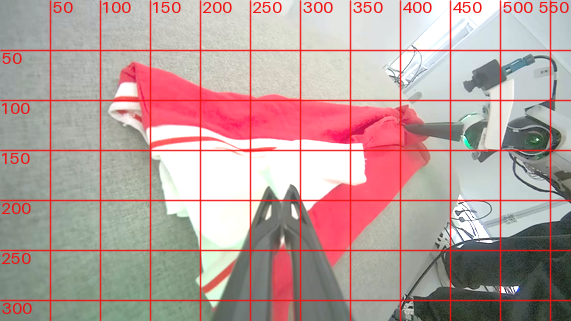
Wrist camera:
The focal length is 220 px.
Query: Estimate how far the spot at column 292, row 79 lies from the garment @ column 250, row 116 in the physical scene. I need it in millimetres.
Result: 120 millimeters
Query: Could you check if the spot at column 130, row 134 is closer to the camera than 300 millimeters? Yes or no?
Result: Yes
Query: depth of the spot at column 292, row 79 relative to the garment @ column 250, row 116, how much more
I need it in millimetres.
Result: 93 millimeters
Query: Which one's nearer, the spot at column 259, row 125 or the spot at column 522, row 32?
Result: The spot at column 259, row 125
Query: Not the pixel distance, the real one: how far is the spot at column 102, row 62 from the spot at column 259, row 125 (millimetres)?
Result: 116 millimeters
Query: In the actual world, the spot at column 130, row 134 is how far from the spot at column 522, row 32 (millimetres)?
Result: 1478 millimeters
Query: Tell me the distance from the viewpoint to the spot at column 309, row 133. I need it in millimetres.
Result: 205 millimeters
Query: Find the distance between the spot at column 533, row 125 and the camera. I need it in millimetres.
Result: 292 millimeters
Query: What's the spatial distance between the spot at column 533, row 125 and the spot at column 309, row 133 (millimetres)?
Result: 340 millimeters
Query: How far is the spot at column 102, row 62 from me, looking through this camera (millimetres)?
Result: 141 millimeters
